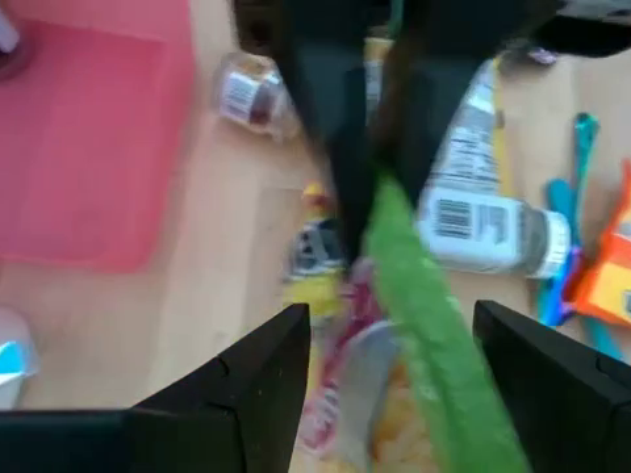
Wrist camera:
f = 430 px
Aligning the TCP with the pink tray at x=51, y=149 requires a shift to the left.
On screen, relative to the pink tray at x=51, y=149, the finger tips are lower.
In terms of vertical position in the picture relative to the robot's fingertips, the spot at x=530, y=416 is further down.
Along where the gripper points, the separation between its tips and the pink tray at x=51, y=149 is 0.176 m.
